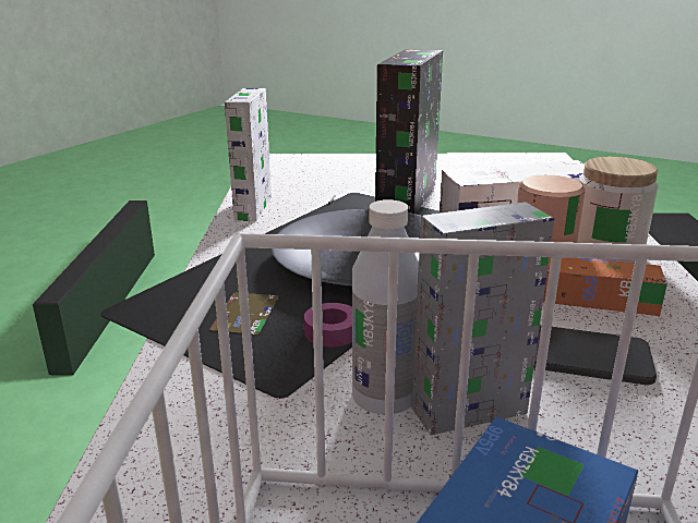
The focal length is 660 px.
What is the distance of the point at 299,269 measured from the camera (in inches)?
30.63

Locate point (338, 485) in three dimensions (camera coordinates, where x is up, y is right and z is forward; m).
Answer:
(-0.164, -0.008, 0.484)

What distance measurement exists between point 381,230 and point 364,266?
0.104 ft

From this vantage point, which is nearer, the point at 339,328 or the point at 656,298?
the point at 339,328

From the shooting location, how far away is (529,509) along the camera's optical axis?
0.35m

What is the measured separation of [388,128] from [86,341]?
136.7 centimetres

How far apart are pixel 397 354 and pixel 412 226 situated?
0.39 m

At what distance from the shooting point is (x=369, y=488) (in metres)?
0.49

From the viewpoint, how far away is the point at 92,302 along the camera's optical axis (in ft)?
6.46

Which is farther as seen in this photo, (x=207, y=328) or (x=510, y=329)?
(x=207, y=328)

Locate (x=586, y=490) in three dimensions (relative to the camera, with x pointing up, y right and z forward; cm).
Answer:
(-12.5, 12.9, 36.6)

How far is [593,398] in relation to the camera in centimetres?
58.7

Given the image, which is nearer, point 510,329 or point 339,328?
point 510,329

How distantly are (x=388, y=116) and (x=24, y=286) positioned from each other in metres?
1.91

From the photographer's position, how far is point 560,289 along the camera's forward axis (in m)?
0.73

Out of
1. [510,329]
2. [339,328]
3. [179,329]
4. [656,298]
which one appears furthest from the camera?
[656,298]

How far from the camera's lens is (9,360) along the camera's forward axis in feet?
6.29

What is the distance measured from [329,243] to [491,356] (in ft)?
0.64

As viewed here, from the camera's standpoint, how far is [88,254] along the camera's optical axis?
203.2 cm

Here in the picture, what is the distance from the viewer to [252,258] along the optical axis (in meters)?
0.85

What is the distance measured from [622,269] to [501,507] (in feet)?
1.48

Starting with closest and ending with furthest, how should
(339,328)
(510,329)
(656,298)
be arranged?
(510,329) → (339,328) → (656,298)

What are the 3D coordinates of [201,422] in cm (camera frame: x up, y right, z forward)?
(-8.4, -7.7, 34.1)
